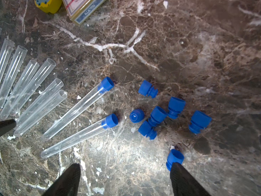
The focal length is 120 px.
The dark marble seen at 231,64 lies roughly 5.4 inches from the fingertips.
